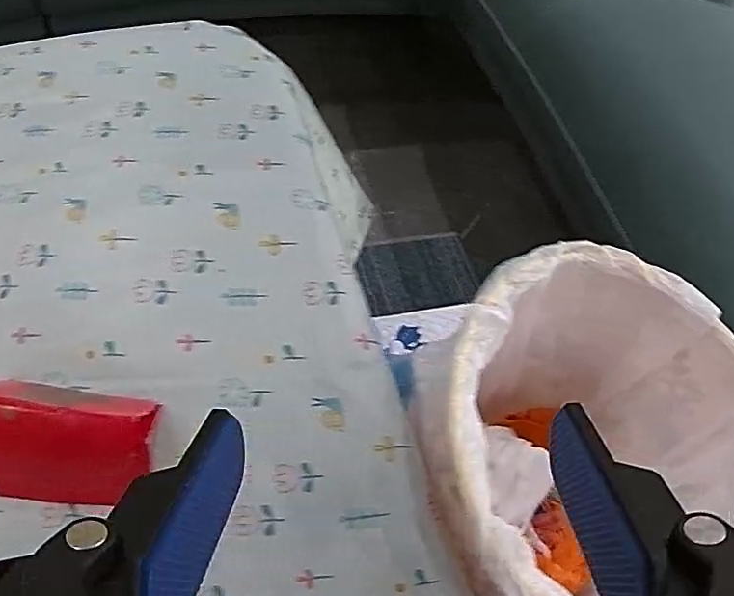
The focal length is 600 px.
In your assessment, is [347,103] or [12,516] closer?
[12,516]

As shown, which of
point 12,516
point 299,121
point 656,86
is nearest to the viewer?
point 12,516

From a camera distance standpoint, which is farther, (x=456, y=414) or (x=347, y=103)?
(x=347, y=103)

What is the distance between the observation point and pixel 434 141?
1076 mm

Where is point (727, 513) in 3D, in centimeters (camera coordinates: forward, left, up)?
(32.2, -23.5, -14.7)

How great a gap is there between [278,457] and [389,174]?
784mm

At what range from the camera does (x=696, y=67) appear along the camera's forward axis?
0.657m

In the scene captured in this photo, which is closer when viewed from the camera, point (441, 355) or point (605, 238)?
point (441, 355)

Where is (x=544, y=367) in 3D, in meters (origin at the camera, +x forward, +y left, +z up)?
(0.482, -0.149, -0.060)

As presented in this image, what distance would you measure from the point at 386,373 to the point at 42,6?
757 mm

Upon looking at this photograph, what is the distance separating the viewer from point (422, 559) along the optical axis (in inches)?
11.01

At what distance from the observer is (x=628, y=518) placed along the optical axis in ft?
0.271

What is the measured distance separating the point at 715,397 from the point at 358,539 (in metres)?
0.285

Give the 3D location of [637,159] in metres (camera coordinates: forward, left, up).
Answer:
(0.619, -0.310, 0.156)

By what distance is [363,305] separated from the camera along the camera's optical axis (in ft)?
1.154

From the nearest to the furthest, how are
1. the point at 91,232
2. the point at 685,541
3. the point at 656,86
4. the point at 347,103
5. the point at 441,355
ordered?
the point at 685,541 < the point at 91,232 < the point at 441,355 < the point at 656,86 < the point at 347,103

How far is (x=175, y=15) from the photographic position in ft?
2.686

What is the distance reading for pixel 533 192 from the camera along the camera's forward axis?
3.470 ft

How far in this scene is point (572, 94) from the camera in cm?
68.8

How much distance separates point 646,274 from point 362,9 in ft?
2.531

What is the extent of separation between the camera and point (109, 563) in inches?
2.96

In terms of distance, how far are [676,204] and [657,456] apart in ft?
0.977

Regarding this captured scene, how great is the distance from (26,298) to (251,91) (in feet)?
0.734
